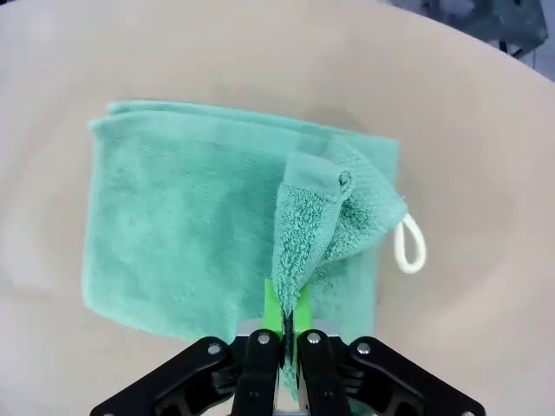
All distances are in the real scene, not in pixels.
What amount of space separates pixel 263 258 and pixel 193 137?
96 millimetres

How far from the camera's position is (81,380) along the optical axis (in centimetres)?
25.0

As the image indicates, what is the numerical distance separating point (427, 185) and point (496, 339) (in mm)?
185

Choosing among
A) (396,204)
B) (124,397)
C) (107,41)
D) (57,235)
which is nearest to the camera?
(124,397)

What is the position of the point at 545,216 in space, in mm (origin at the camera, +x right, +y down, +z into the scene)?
(257, 1, 224)

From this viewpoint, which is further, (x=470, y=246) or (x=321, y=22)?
(x=470, y=246)

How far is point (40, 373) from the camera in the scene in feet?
0.825

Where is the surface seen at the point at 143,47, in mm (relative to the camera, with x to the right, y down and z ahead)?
(-104, -128, 199)

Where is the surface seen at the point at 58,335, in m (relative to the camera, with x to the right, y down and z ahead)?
(-0.220, 0.120, 0.241)

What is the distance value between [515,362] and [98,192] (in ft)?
1.466

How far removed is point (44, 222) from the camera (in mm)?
221

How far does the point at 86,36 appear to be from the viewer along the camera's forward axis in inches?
7.67

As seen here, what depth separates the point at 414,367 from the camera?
88 millimetres

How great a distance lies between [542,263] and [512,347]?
9.7 cm

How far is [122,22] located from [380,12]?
203mm

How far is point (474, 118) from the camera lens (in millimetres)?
210

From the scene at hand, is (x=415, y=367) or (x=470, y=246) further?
(x=470, y=246)

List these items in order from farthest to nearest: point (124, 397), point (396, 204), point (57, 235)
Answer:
point (57, 235), point (396, 204), point (124, 397)

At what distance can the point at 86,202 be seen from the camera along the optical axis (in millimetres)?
218

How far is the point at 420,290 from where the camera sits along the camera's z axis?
0.766 feet

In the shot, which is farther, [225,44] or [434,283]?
[434,283]

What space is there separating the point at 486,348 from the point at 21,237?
1.532 ft

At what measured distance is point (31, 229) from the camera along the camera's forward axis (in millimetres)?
222
